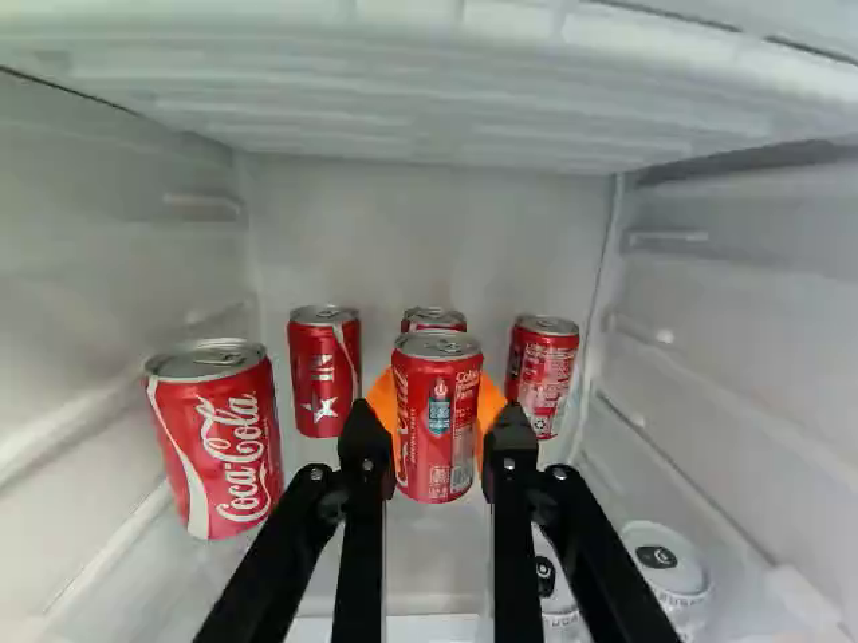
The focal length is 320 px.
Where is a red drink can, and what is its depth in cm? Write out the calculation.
Position in the image: (323, 334)
Opposite edges: (291, 371), (359, 371)
Span in pixels = 359 - 291 = 68 px
True span ≈ 5.3 cm
Depth = focal length · true span / span in pixels = 320 · 5.3 / 68 = 24.9 cm
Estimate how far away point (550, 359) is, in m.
0.26
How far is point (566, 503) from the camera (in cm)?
11.3
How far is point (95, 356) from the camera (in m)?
0.17
